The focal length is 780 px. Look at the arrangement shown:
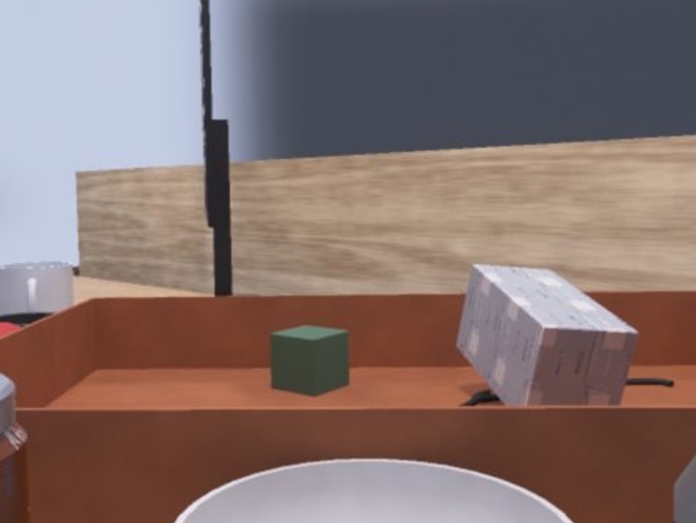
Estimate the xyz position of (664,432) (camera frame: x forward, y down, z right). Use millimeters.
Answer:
(375, 80, 147)

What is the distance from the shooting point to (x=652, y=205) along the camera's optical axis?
3.227 ft

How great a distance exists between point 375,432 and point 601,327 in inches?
9.62

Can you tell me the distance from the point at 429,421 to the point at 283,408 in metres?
0.070

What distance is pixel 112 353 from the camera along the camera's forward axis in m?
0.774

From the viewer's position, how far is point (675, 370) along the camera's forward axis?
2.480 feet

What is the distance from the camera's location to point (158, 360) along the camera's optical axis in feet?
2.543

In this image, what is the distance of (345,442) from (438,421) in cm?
4.5

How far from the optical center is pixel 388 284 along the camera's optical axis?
128.0cm

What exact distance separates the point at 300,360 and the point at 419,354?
0.150m

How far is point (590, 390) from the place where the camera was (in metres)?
0.563

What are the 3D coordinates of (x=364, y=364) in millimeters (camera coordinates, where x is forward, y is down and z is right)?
(775, 101, 16)

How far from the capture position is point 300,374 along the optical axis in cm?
67.5

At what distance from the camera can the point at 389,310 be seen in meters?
0.770

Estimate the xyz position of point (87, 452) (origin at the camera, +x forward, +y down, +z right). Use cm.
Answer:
(37.7, 9.3, -12.6)

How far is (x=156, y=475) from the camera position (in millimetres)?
378

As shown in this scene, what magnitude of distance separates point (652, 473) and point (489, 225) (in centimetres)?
78.3
